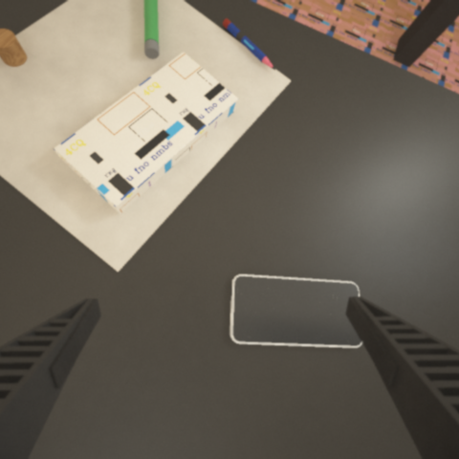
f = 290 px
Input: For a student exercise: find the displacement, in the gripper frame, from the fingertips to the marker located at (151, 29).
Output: Left by 3.7 in / up by 6.2 in / forward by 14.6 in.
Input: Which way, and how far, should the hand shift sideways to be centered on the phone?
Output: Right by 3.1 in.
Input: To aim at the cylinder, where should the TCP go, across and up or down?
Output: Left by 9.8 in / up by 5.0 in.
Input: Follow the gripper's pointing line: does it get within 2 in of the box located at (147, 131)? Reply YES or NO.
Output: NO.
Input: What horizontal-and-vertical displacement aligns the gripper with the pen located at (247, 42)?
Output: Right by 1.4 in / up by 5.8 in.
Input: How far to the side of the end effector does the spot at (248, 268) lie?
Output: Right by 1.2 in.
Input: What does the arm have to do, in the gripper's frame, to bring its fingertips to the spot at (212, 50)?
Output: Left by 0.5 in / up by 5.4 in / forward by 15.5 in.
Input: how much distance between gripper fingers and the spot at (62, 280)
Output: 10.4 in.
